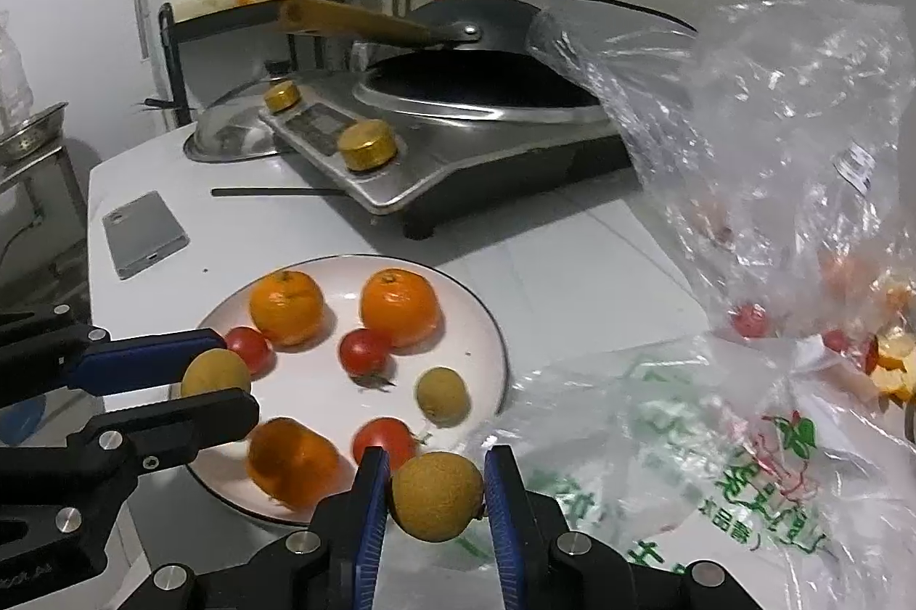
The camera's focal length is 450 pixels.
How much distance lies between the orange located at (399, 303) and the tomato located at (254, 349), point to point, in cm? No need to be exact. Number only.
8
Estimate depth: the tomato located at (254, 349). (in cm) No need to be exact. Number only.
23
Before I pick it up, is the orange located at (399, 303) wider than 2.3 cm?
Yes
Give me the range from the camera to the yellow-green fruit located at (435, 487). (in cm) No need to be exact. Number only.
11
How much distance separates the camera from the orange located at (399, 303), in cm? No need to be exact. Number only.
23
